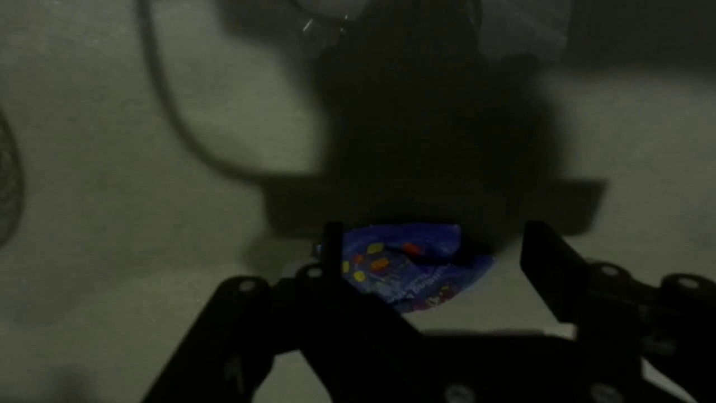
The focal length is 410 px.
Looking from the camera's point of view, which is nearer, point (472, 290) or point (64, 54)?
point (64, 54)

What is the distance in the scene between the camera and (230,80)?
0.160m

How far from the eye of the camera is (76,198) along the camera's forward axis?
197mm

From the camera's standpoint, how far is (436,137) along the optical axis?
0.169m

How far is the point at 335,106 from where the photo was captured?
0.164m

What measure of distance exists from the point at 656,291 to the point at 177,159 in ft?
0.602

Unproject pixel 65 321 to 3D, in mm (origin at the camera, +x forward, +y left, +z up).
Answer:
(251, 180, -73)

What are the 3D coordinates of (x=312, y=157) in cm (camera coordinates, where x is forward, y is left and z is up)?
(17.7, 2.1, 2.0)

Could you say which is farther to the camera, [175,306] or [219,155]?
[175,306]

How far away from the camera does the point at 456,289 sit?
18.6 cm

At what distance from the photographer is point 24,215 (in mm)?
204

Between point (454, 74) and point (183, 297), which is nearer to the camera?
point (454, 74)

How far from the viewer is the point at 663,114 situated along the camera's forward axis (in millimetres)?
159

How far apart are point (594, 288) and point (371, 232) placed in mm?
97

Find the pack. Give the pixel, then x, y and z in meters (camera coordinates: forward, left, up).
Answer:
(411, 269), at (0.182, -0.022, -0.030)

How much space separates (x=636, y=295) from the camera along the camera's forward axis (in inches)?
4.48

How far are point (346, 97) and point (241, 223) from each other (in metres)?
0.083
